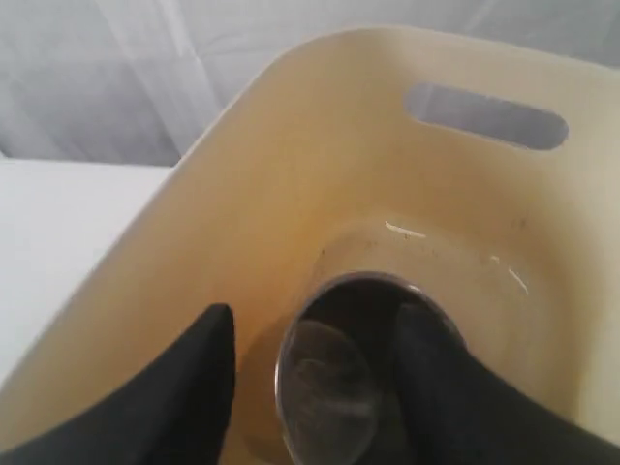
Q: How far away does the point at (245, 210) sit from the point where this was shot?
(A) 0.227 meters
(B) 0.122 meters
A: (A)
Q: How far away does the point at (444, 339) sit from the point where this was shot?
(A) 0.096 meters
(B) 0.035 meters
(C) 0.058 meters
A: (A)
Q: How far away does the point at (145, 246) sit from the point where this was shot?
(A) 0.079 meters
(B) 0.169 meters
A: (B)
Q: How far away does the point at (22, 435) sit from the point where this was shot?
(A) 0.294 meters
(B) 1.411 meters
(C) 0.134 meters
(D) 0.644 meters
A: (C)
